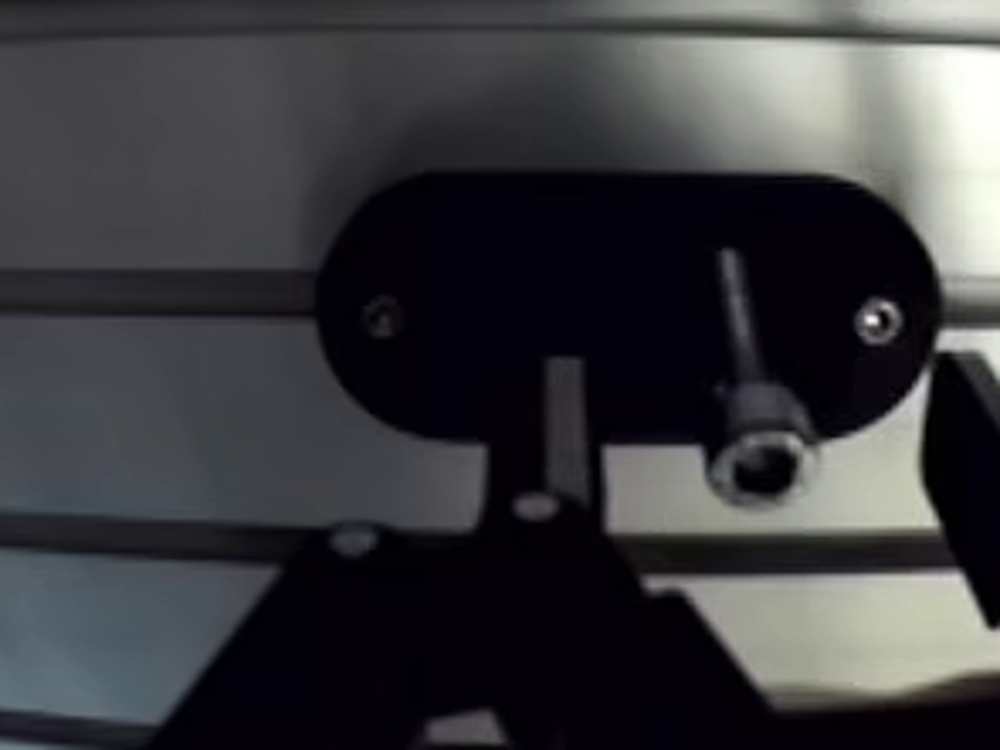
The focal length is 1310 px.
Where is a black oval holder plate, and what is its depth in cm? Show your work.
Pixel: (503, 269)
Edges: (316, 308), (937, 308)
Apparent span = 937 - 316 = 621 px
True span ≈ 10.3 cm
Distance = focal length · true span / apparent span = 1310 · 10.3 / 621 = 21.7 cm
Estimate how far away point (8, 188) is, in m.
0.217
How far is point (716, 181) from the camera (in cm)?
21.2
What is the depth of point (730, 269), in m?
0.204
